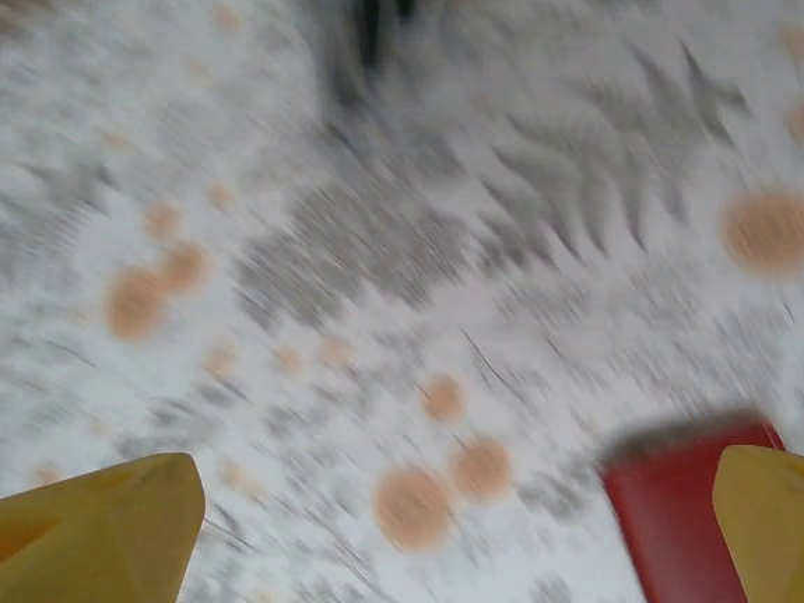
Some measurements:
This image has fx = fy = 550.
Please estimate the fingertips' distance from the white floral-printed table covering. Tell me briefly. 194 mm, roughly.
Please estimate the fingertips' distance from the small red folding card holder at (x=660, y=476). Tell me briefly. 174 mm, roughly.
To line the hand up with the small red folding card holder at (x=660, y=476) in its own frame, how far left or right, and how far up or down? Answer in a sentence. It's 89 mm right and 108 mm down.
